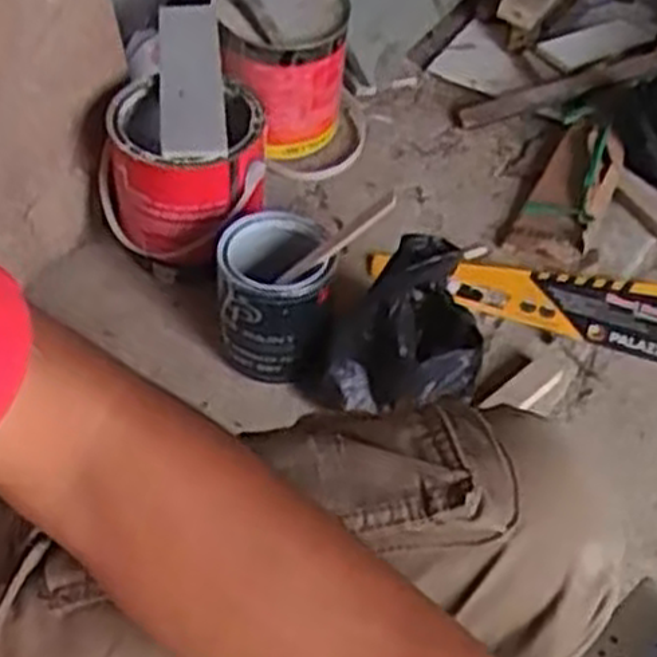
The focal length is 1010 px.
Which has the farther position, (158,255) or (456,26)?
(456,26)

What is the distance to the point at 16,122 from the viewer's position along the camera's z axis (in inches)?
36.91

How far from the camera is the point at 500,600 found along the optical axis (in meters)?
0.402

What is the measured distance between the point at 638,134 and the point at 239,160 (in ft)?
1.599

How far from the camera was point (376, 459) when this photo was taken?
419 millimetres

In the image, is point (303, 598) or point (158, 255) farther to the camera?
point (158, 255)

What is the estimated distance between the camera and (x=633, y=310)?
1033 millimetres

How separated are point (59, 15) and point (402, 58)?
49.2cm

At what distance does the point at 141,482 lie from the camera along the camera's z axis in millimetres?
350

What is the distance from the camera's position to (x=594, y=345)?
1013 mm

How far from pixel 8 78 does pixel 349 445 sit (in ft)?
2.087

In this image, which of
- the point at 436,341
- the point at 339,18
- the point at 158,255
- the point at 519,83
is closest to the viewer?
the point at 436,341

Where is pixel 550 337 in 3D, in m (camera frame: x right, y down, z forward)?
(0.223, 0.009, 1.015)

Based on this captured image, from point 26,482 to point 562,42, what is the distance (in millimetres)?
1183

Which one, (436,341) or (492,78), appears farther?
(492,78)

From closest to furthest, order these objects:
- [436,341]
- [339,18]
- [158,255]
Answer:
1. [436,341]
2. [158,255]
3. [339,18]

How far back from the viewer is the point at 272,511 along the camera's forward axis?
357 mm

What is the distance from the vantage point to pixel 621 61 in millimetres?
1270

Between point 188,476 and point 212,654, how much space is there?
0.064 meters

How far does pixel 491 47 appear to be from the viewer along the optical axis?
1342 mm

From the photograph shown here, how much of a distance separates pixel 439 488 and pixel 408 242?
54.8 cm

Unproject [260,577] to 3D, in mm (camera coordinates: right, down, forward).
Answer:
(-24, 87, 346)

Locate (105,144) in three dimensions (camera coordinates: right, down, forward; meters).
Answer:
(-0.222, -0.183, 1.004)
